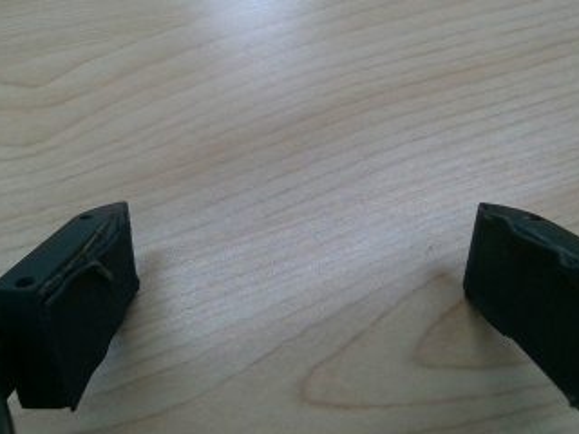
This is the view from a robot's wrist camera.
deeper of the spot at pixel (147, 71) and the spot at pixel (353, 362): The spot at pixel (147, 71)
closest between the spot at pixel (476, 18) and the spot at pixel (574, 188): The spot at pixel (574, 188)
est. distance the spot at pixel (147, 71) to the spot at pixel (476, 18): 5 in
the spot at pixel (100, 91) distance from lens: 5 in
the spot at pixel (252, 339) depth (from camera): 4 in
